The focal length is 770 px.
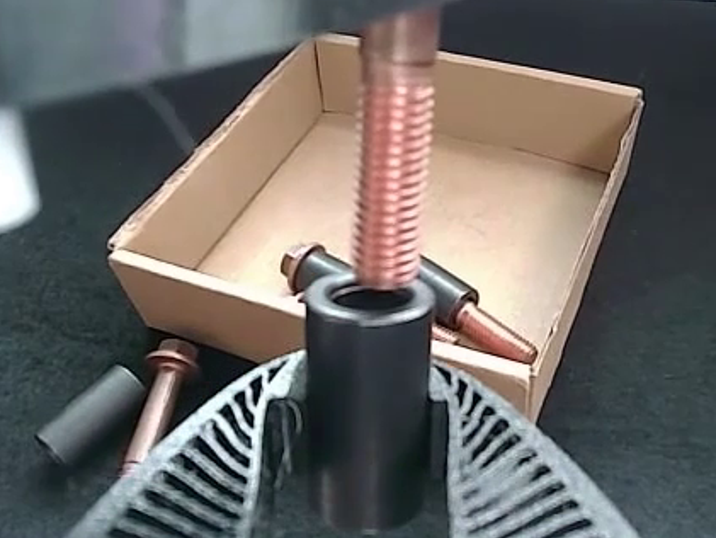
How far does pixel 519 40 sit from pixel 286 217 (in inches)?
7.49

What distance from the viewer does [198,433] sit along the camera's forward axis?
4.25 inches

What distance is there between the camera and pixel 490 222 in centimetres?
32.7

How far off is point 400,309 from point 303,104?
0.908 ft

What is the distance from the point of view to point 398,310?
0.112m

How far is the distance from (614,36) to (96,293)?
306 mm

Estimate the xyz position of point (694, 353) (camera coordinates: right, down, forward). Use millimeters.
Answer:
(121, 30, 275)

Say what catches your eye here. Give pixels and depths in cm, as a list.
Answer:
- black sleeve (368, 438): 11.6 cm
- loose bolt (157, 395): 27.8 cm
- box (487, 80): 33.7 cm
- loose sleeve (89, 417): 27.2 cm

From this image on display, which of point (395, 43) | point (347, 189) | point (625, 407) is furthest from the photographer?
point (347, 189)

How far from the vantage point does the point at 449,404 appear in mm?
118

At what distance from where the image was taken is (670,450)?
0.820 ft

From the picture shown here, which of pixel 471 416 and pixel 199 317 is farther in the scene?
pixel 199 317

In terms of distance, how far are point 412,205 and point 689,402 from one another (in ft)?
0.623

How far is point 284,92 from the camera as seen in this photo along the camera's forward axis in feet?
1.173

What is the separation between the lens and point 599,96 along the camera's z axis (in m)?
0.316

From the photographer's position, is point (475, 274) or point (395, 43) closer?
point (395, 43)

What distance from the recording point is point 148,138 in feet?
1.315

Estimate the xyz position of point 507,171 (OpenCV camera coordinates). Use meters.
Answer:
(0.068, -0.044, 0.347)
